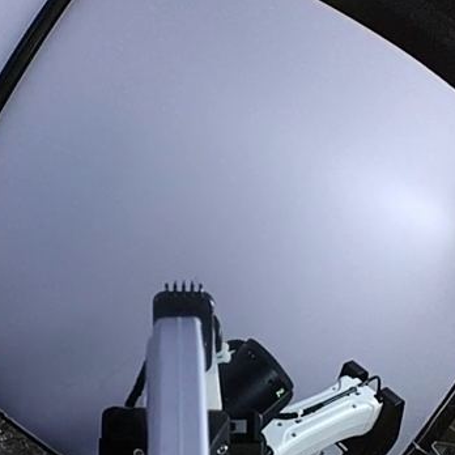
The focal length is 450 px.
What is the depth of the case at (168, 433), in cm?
8.7
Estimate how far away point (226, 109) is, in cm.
71.5
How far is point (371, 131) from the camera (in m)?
0.673
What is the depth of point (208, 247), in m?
0.741
